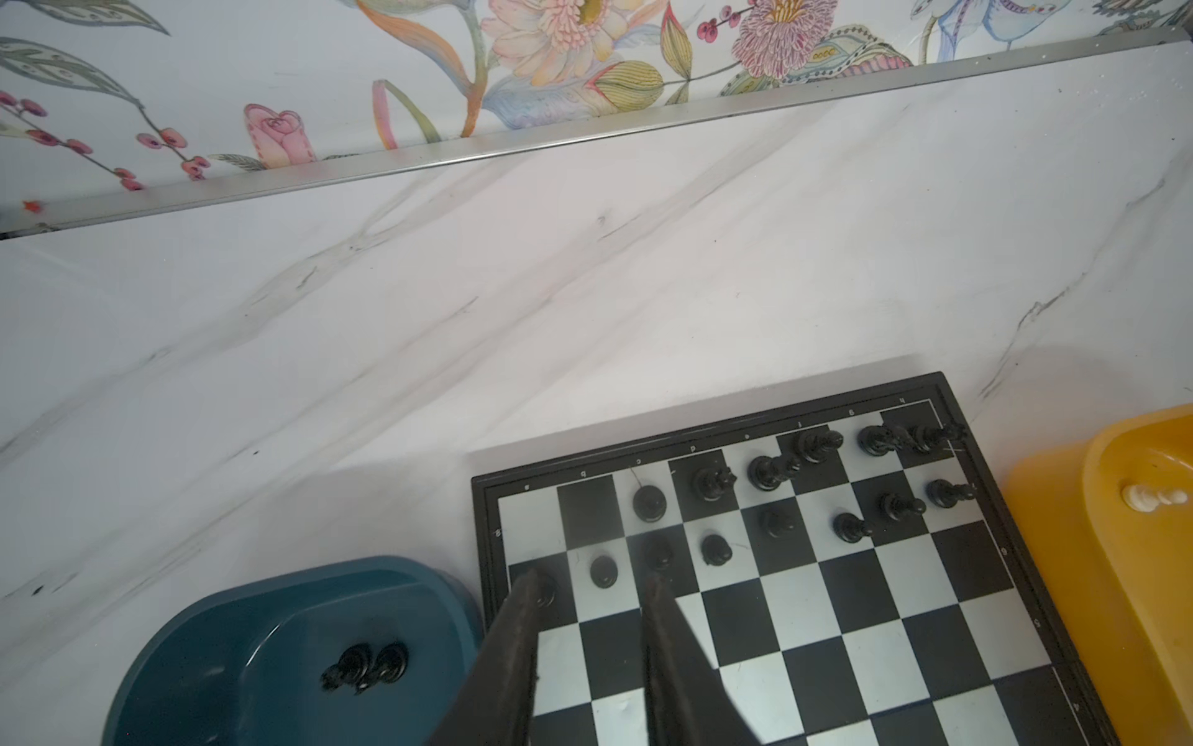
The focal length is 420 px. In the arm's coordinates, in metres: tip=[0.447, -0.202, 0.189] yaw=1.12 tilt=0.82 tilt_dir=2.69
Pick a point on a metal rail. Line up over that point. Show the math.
Metal rail: pixel (581, 132)
Going straight down, the gripper lands at: (587, 557)
Offset right in the picture ≈ -0.003 m
Offset up in the picture ≈ 0.335 m
Picture right, in the arm's axes = (cos(yaw), sin(yaw)) = (cos(1.12), sin(1.12)) = (0.436, 0.900)
Picture up, in the arm's axes = (-sin(yaw), cos(yaw)) = (-0.900, 0.436)
Move = offset right × picture right + offset up × picture up = -0.003 × (0.436, 0.900) + 0.335 × (-0.900, 0.436) = (-0.303, 0.143) m
New position = tip + move = (0.447, -0.202) + (-0.303, 0.143) = (0.144, -0.059) m
Length of the move = √((-0.303)² + 0.143²) = 0.335 m
Already lined up (within 0.02 m)? 0.335 ≥ 0.02, so no
